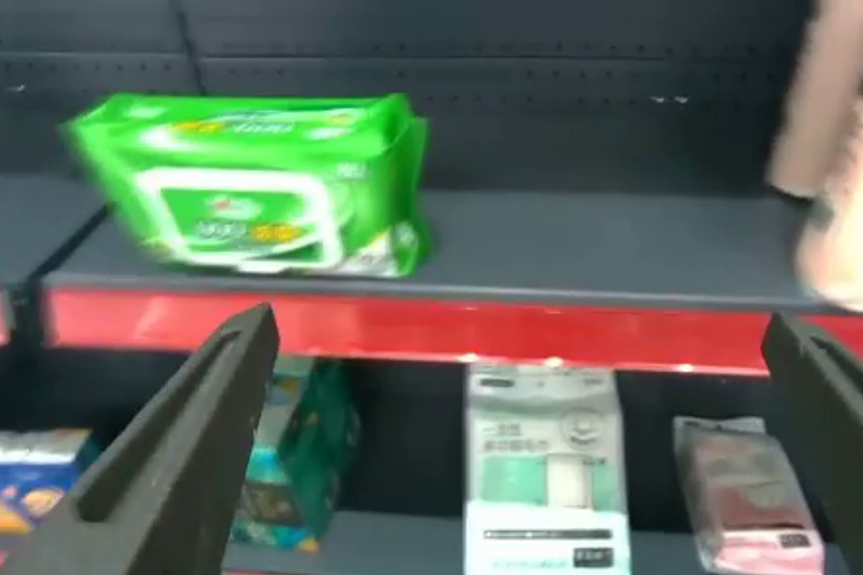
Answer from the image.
When painting this scene from back to front, would the green wipes pack at [246, 184] be painted after the white pack at [546, 475]?
yes

After rotating the image 180 degrees, does the green wipes pack at [246, 184] appear to the left of the white pack at [546, 475]?
no

If the gripper were lined up over the white pack at [546, 475] but meant to reach the green wipes pack at [246, 184], which way should it shift in the image, right or left?
left

